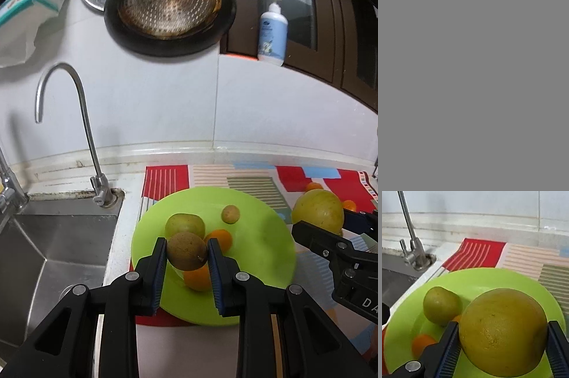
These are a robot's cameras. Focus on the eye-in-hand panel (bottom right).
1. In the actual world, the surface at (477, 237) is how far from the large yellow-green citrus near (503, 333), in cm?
33.9
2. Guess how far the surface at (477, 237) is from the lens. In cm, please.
41.9
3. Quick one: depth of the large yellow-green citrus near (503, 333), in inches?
4.0
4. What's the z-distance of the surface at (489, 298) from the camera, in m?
0.114
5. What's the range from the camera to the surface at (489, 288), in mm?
305
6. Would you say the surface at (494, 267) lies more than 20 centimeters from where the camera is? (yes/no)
Yes
